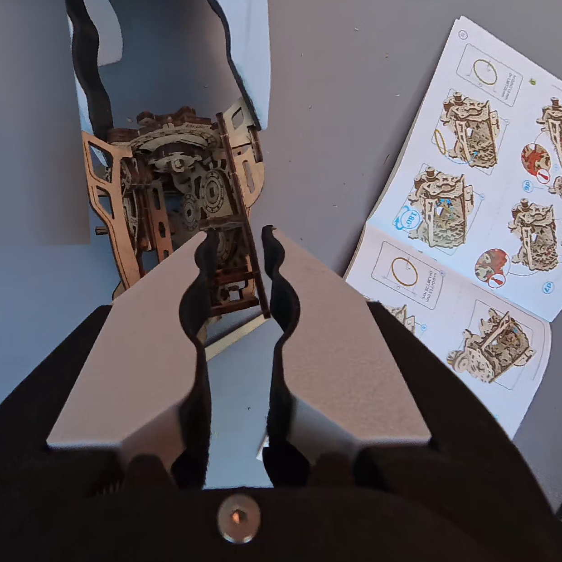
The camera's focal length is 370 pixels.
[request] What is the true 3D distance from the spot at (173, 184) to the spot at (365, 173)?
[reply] Roughly 121 millimeters.
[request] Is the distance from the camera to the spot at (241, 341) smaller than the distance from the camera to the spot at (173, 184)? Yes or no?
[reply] No.
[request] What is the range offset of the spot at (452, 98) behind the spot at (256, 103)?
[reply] Roughly 103 millimeters.
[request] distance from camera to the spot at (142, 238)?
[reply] Roughly 148 millimeters.
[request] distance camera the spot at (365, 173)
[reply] Roughly 229 millimeters.
